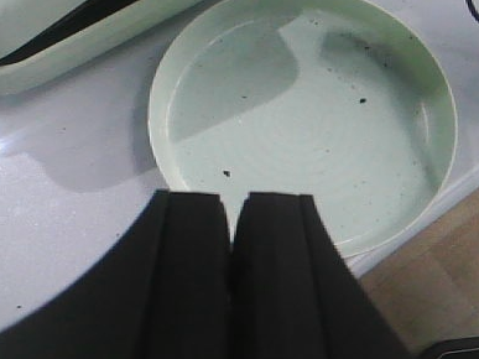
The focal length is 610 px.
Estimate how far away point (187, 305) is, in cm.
8.1
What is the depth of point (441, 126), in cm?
36.8
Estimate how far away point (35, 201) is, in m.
0.362
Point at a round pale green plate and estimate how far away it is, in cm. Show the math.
Pixel: (296, 89)
Edge pixels: (157, 71), (452, 155)
Apparent size = sqrt((452 - 157)^2 + (155 - 71)^2) = 307 px
Real size: about 18.3 cm
Distance from the camera = focal length * real size / apparent size = 610 * 18.3 / 307 = 36.4 cm
